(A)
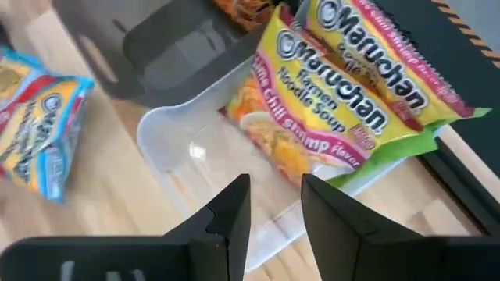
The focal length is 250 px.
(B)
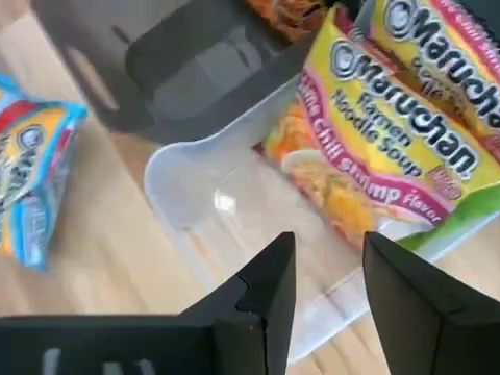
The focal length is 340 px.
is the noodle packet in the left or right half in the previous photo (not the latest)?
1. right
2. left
2
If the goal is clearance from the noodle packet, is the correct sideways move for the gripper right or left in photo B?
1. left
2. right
2
